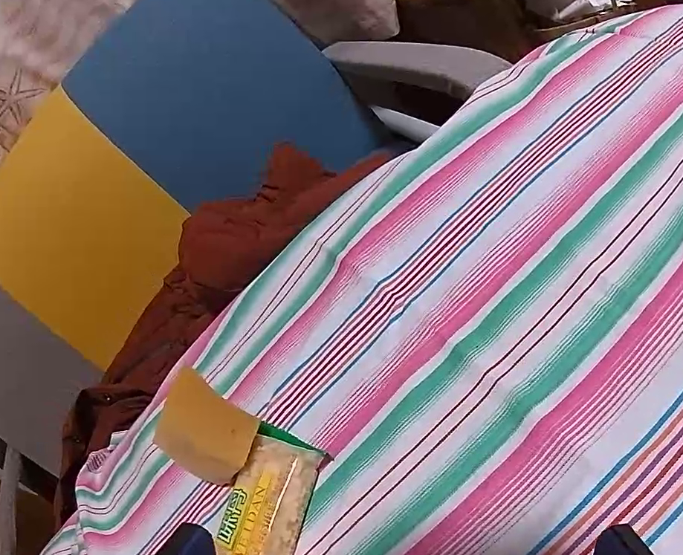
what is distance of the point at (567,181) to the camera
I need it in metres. 0.250
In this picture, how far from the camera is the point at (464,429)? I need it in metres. 0.194
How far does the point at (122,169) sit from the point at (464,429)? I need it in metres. 0.788
